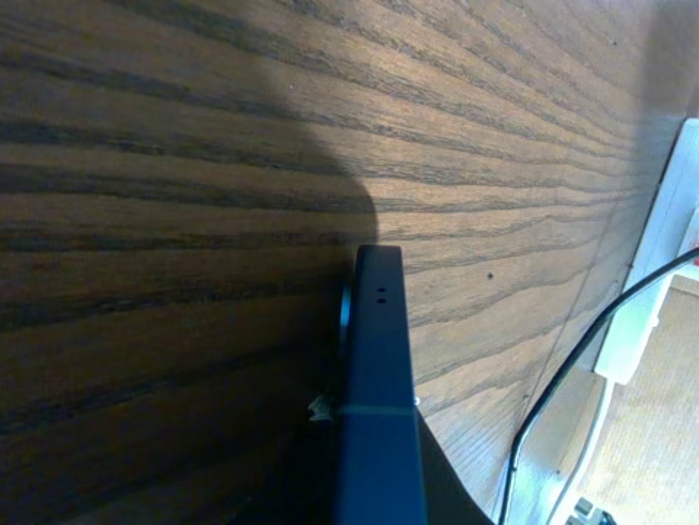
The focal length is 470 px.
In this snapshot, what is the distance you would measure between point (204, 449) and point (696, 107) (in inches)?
16.89

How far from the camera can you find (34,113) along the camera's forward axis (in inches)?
1.72

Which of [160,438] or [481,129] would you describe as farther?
[481,129]

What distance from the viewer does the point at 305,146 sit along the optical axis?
0.069 metres

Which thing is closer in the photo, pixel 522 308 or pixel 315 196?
pixel 315 196

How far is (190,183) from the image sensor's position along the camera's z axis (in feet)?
0.189

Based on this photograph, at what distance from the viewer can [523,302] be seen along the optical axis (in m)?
0.177

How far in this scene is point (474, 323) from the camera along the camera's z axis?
5.68 inches

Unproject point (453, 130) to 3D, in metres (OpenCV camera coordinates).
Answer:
(0.022, -0.028, 0.099)

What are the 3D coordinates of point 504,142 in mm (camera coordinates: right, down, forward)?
(40, -31, 119)

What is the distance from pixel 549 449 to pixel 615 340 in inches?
3.92

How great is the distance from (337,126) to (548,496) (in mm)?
455

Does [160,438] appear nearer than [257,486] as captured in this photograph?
Yes

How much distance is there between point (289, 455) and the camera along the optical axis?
7.2 cm

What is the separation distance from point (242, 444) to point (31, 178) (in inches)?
2.13

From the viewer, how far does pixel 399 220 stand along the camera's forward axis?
0.095 m

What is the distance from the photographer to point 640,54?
7.41 inches
